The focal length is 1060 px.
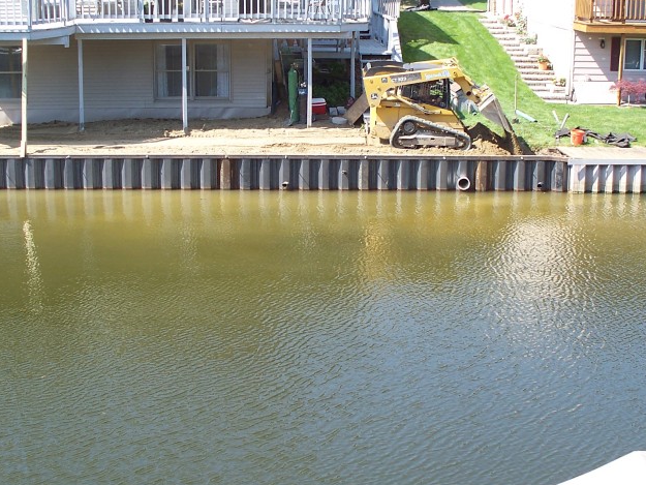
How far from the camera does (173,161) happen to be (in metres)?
25.2

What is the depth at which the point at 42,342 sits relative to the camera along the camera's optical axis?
51.0 ft

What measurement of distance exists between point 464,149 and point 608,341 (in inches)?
434

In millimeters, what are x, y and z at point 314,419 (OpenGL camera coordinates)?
(-100, -2169, -13118)

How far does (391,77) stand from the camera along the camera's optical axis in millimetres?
25481

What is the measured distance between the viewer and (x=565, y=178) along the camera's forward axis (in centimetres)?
2511

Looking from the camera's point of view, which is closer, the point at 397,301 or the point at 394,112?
the point at 397,301

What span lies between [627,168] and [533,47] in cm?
1084

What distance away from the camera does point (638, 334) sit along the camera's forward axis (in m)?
16.0

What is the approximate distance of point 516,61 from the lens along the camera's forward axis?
33.6 m

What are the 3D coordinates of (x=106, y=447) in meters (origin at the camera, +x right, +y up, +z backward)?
(-2.49, -2.36, -12.36)

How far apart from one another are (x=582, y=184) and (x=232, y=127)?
938 centimetres

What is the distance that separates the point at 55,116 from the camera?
96.4 ft

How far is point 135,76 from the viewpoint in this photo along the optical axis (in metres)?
29.2

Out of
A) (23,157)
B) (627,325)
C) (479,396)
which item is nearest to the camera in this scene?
(479,396)

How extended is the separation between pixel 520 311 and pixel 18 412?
25.9 feet

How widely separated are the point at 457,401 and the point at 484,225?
358 inches

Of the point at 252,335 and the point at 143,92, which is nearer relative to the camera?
the point at 252,335

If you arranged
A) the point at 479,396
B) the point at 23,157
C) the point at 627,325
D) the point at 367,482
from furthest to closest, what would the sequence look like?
the point at 23,157
the point at 627,325
the point at 479,396
the point at 367,482

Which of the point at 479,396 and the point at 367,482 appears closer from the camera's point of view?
the point at 367,482

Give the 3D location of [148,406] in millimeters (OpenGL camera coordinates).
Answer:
(-2185, -2053, -13391)

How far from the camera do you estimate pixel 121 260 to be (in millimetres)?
19615

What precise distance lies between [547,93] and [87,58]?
1339cm
